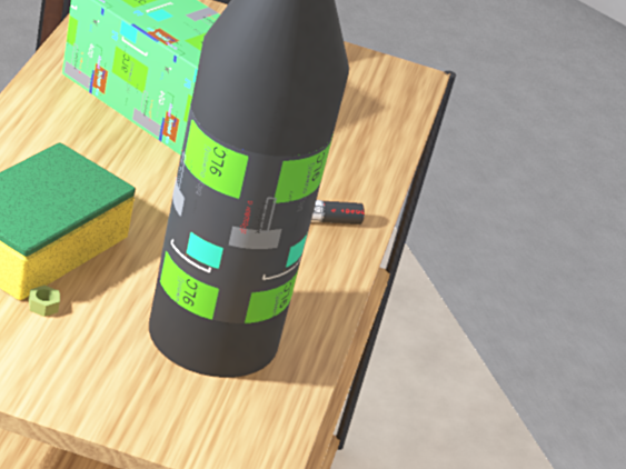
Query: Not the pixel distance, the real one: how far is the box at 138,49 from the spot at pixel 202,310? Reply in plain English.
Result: In the real scene, the box at 138,49 and the spot at pixel 202,310 are separated by 10.0 in, point to point.
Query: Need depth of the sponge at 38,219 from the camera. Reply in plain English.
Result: The range from the camera to the sponge at 38,219 is 35.7 in.
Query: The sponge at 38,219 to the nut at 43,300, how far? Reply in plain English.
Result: The sponge at 38,219 and the nut at 43,300 are 1.8 in apart.
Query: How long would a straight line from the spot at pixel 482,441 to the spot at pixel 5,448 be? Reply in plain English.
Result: The spot at pixel 5,448 lies at a distance from the spot at pixel 482,441 of about 22.1 in.
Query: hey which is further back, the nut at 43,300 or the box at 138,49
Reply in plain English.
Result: Seen from the camera, of the nut at 43,300 and the box at 138,49 the further one is the box.
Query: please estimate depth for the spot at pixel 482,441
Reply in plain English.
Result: The camera sees the spot at pixel 482,441 at a depth of 59.1 in.
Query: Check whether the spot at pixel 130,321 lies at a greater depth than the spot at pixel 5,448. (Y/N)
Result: N
